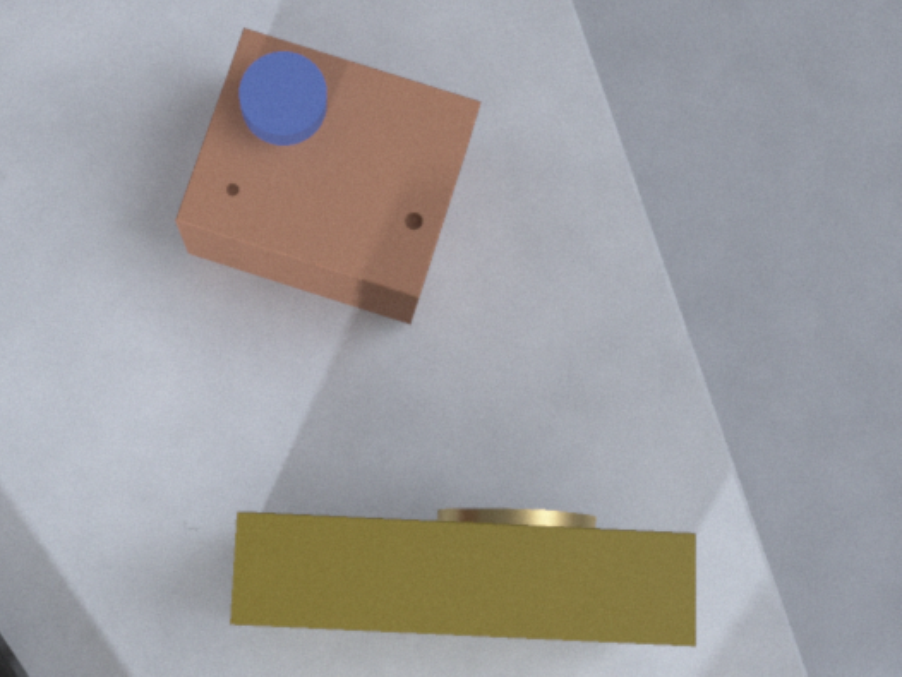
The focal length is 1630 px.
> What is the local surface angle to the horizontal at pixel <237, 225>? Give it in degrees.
~0 degrees
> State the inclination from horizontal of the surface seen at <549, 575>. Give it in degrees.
~0 degrees
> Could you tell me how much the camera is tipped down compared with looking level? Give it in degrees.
~80 degrees
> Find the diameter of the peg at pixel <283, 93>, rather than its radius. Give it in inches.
~1 inch
